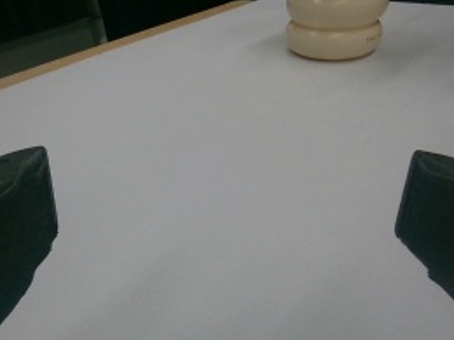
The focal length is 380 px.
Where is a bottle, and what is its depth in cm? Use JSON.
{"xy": [339, 0], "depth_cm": 37.0}
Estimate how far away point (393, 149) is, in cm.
26.9
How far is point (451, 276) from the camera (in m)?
0.076
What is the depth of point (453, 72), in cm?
37.0
